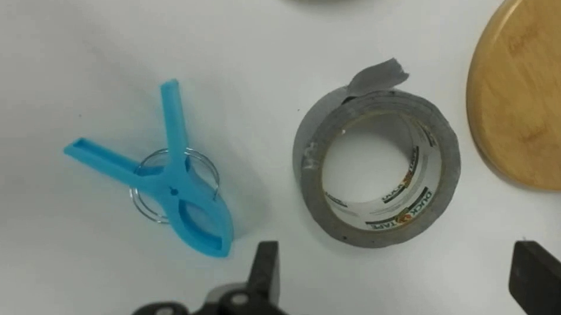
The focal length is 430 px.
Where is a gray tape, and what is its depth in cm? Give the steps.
Position in the image: (369, 97)
Endpoints: (308, 207), (443, 116)
Span in the image = sqrt((443 - 308)^2 + (207 - 116)^2) = 163 px
Real span ≈ 9.8 cm
Distance from the camera = focal length * real span / span in the image = 430 * 9.8 / 163 = 25.9 cm
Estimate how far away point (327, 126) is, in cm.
24.3
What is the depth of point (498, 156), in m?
0.32
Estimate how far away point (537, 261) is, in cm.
14.0
